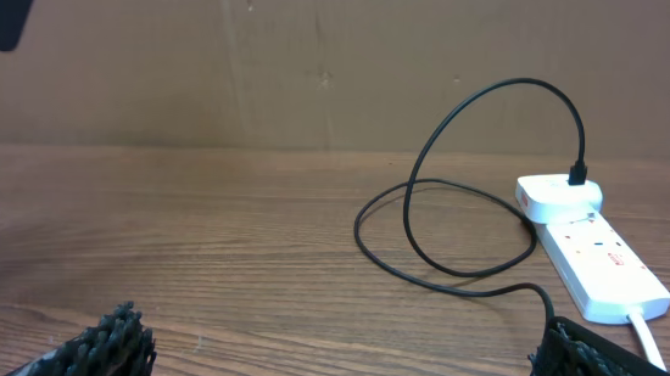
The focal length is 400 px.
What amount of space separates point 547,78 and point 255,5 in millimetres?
419

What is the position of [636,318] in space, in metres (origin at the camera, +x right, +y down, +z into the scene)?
(0.218, 0.094, 0.274)

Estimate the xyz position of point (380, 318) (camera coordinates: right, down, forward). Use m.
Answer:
(0.038, 0.106, 0.321)

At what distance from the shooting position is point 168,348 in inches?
12.33

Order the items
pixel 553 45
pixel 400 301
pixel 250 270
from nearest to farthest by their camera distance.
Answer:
pixel 400 301
pixel 250 270
pixel 553 45

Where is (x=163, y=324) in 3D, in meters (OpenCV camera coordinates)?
(-0.143, 0.115, 0.336)

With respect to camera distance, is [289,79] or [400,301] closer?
[400,301]

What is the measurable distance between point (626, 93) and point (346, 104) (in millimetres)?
381

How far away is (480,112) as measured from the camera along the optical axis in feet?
1.840

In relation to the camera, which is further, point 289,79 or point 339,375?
point 289,79

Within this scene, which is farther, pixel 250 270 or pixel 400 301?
pixel 250 270

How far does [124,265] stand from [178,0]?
0.402 m

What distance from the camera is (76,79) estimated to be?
27.88 inches

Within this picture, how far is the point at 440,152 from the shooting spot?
0.597 meters

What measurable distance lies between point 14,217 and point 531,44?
27.96 inches

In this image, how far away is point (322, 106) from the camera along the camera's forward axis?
61.4 cm

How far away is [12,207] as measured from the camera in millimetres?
550

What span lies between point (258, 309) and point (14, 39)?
10.61 inches

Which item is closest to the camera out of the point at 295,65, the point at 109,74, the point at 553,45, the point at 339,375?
the point at 339,375

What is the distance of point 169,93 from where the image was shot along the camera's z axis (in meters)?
0.669

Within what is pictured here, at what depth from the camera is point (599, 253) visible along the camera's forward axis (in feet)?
1.067

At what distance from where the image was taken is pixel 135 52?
65.2 cm

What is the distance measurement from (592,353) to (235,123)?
2.107ft
